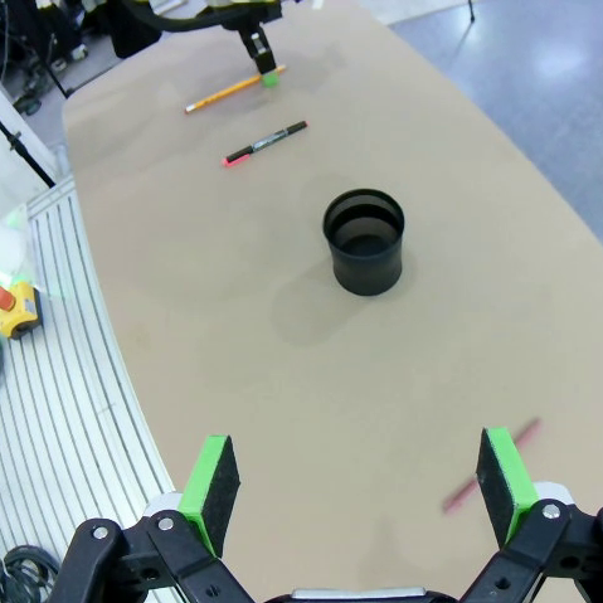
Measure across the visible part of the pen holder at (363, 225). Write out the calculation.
Physical size ≈ 12.0 cm
Edge pixels: (363, 189), (363, 295)
Apparent size = 295 - 189 = 106 px
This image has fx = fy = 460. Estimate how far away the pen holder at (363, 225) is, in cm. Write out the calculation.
Distance from the camera = focal length × physical size / apparent size = 460 × 12.0 / 106 = 52.1 cm
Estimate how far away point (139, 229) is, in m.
0.59
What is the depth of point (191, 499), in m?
0.11
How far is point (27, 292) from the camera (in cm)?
69.1
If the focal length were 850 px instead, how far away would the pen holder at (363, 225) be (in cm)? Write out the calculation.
Distance from the camera = focal length × physical size / apparent size = 850 × 12.0 / 106 = 96.2 cm
